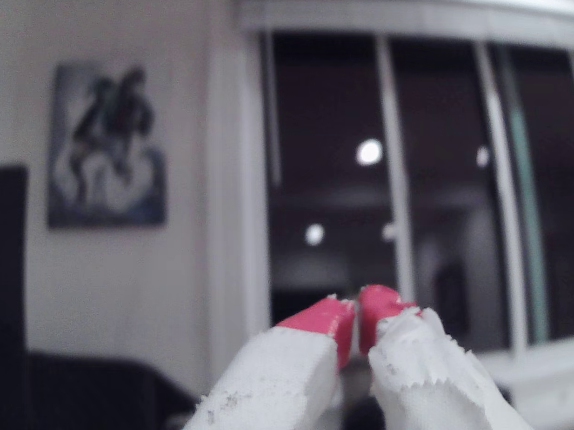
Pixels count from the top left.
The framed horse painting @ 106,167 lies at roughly 0.858 meters from the camera.
